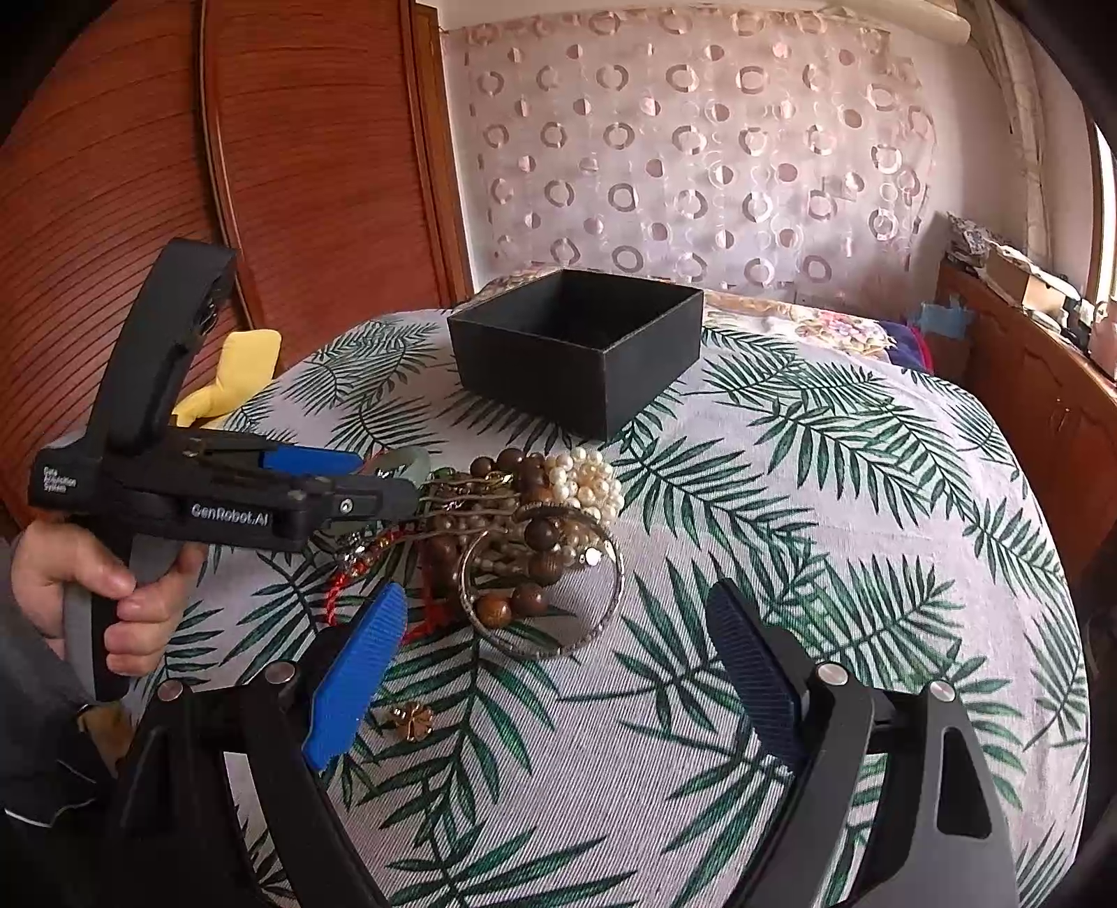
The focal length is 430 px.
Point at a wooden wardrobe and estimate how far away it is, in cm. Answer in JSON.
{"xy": [320, 152], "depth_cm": 72.6}
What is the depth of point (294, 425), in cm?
30.5
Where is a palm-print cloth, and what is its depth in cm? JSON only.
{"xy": [863, 496], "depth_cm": 18.5}
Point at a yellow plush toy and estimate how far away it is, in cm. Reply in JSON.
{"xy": [250, 354], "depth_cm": 53.8}
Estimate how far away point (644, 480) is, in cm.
21.5
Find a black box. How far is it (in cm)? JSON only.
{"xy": [572, 348], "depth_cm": 21.2}
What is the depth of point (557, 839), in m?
0.096
